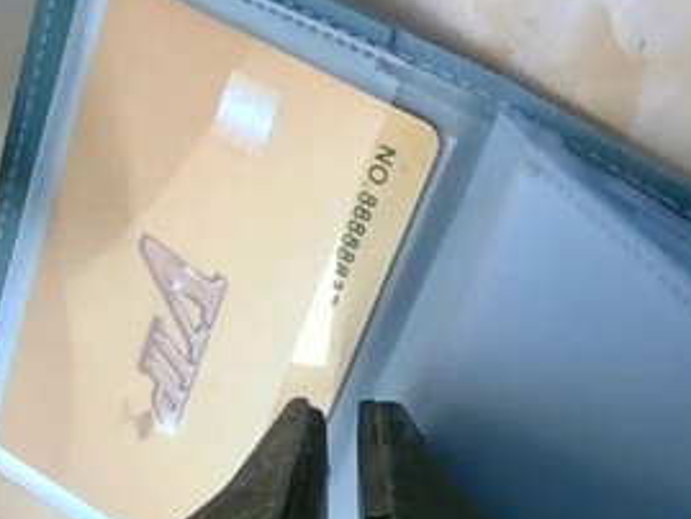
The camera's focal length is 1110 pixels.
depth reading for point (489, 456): 14.2 centimetres
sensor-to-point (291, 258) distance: 15.9 centimetres
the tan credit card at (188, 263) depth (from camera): 17.0 centimetres
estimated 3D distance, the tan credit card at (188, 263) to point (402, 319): 3.7 centimetres
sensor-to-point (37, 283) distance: 18.9 centimetres
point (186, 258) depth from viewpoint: 17.0 centimetres
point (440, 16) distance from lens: 15.3 centimetres
